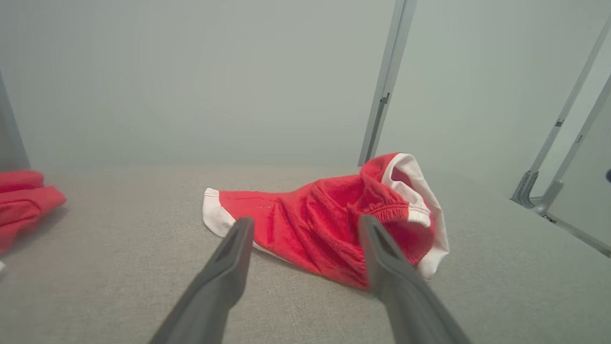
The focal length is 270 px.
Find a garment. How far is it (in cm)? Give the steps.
Position in the image: (321, 225)
Edge pixels: (316, 180), (335, 282)
Size in pixels = √((335 − 316)² + (282 − 180)²) = 104 px
True size ≈ 11.8 cm
Depth = focal length × true size ÷ size in pixels = 270 × 11.8 ÷ 104 = 30.6 cm
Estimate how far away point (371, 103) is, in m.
0.868
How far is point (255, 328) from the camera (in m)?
0.223
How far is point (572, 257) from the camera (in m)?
0.392
